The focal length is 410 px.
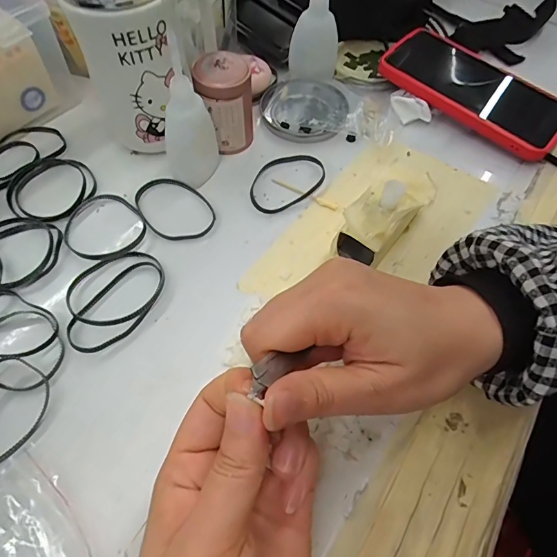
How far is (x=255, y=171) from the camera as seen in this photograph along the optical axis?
349 mm

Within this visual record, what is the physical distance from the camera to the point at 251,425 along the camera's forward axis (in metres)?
0.154

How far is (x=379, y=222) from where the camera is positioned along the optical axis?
279 millimetres

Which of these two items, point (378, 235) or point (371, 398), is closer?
point (371, 398)

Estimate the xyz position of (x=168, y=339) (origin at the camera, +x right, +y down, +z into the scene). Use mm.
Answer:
(-71, 39, 267)

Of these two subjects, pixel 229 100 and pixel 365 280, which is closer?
pixel 365 280

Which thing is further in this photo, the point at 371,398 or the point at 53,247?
the point at 53,247

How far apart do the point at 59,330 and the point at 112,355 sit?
40mm

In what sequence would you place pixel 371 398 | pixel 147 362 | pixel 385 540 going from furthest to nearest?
pixel 147 362 > pixel 385 540 > pixel 371 398

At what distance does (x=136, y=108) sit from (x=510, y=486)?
34.6 cm

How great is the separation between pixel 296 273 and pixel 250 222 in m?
0.057

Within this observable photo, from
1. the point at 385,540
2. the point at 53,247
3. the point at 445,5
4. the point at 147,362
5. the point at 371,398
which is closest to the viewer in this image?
the point at 371,398

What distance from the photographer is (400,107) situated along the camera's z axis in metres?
0.378

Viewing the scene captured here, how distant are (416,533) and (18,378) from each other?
0.241m

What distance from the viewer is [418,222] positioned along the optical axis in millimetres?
321

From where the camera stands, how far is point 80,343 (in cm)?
25.9

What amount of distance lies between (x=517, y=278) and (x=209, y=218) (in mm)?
209

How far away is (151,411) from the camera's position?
0.797 ft

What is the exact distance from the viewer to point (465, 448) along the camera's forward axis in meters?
0.237

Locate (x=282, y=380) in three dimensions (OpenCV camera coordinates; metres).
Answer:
(0.002, 0.039, 0.160)

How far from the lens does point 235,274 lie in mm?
295

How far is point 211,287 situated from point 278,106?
0.199 m

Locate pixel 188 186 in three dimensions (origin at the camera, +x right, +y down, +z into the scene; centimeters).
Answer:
(-7.2, -7.3, 33.0)
